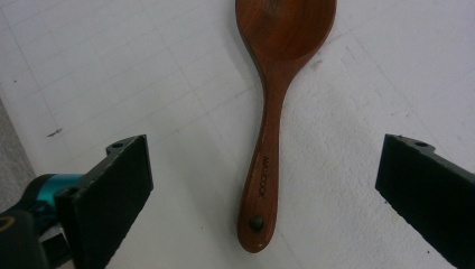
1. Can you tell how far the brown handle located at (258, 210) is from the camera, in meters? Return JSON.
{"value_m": 0.147}
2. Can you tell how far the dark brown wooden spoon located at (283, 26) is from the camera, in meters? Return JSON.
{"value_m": 0.171}
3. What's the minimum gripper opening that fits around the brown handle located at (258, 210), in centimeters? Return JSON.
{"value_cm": 1.8}
